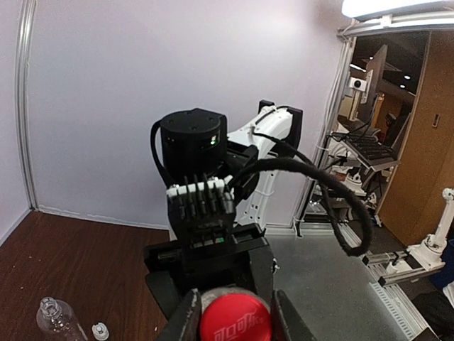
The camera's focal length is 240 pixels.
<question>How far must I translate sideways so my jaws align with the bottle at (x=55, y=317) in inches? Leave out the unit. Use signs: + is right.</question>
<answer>-11</answer>
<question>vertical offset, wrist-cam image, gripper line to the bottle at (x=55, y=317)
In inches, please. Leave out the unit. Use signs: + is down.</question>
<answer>8</answer>
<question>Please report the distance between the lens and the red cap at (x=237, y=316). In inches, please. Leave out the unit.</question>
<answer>3</answer>
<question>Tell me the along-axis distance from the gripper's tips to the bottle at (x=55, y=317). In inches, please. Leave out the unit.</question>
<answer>3</answer>
